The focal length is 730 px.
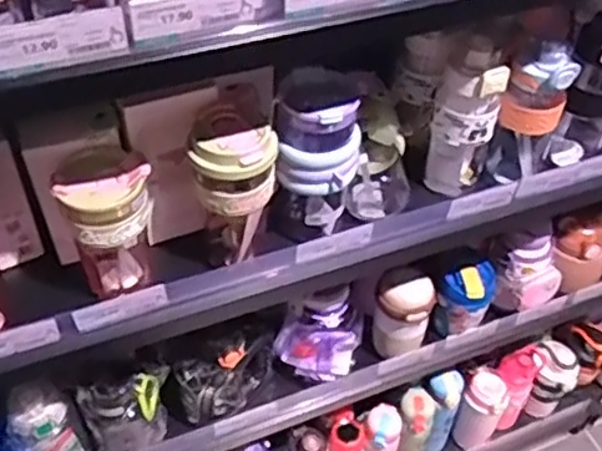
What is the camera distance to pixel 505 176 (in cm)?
94.7

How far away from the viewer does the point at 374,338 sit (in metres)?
1.11

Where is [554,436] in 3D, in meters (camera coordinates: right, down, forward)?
(0.531, 0.444, 1.532)

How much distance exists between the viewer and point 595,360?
1.42 meters

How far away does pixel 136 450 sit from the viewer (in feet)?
3.25

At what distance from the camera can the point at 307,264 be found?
2.745 feet

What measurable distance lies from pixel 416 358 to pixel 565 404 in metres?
0.59

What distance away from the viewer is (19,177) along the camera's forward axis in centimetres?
75.3

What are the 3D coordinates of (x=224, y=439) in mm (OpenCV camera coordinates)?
(-110, 310, 1061)

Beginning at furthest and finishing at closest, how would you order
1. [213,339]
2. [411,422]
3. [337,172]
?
[411,422] → [213,339] → [337,172]

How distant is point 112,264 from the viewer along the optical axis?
80.5 cm

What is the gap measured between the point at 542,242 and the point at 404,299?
250 millimetres

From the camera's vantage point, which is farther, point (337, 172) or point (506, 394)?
point (506, 394)

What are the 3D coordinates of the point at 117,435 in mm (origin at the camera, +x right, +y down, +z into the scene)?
(-245, 281, 981)

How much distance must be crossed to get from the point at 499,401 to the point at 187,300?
29.55 inches

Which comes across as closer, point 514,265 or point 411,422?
point 514,265

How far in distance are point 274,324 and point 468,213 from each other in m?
0.32

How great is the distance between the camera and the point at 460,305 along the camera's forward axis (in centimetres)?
108.9

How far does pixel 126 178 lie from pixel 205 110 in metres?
0.10

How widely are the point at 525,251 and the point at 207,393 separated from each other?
0.52m

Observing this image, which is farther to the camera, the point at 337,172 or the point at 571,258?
the point at 571,258

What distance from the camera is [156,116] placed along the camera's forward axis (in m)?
0.72

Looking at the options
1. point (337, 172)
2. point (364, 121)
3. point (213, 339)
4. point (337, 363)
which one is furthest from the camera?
point (337, 363)
